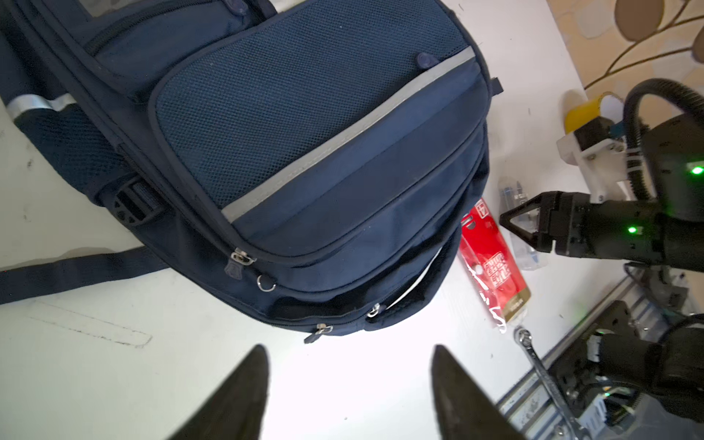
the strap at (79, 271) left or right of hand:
Left
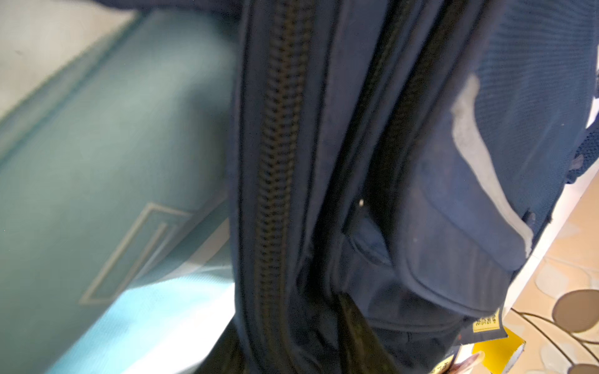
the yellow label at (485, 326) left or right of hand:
Right
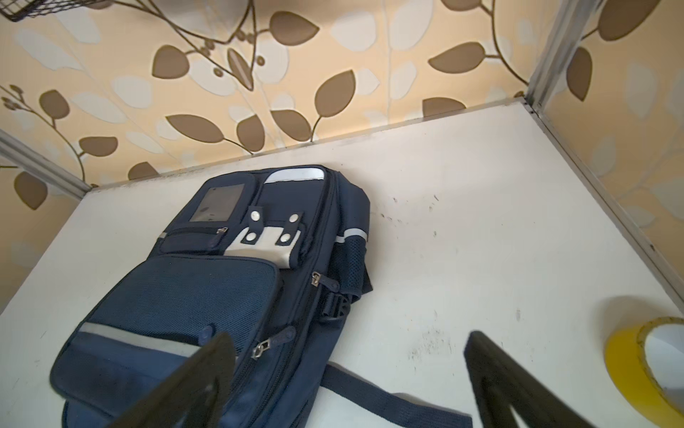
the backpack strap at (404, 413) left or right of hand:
Right
